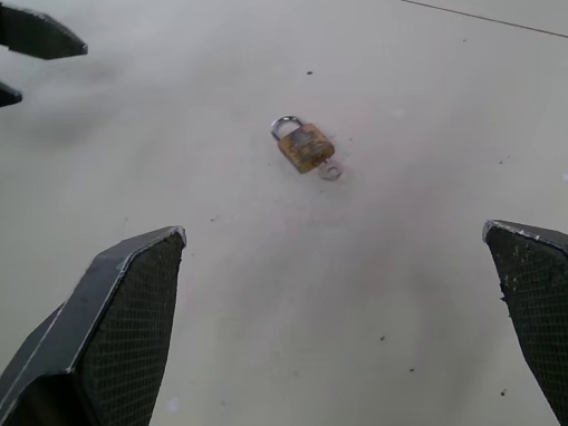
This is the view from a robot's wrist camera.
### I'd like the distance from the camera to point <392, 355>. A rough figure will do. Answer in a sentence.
Point <392, 355> lies at roughly 16cm from the camera.

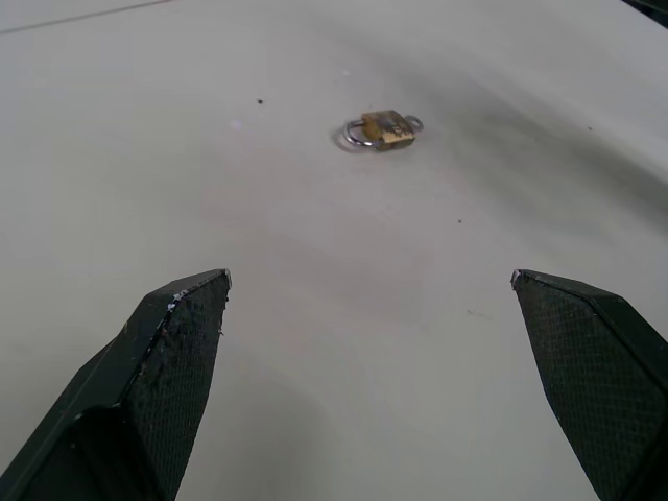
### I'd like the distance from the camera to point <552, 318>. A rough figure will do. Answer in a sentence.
Point <552, 318> lies at roughly 8cm from the camera.

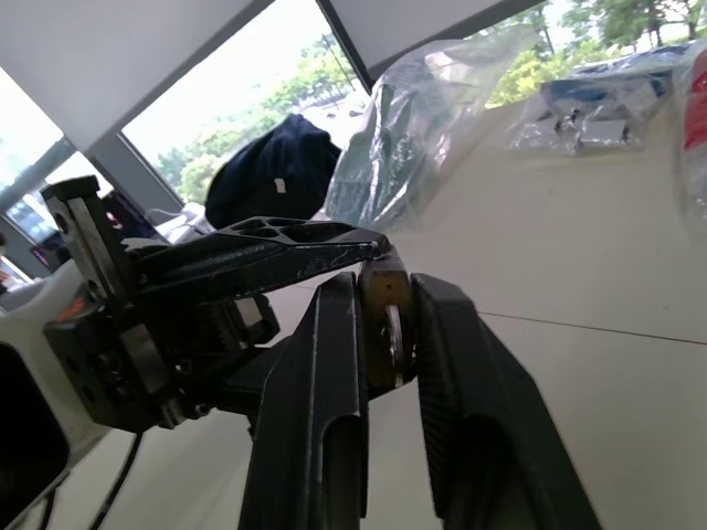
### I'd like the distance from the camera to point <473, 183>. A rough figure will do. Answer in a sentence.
Point <473, 183> lies at roughly 49cm from the camera.

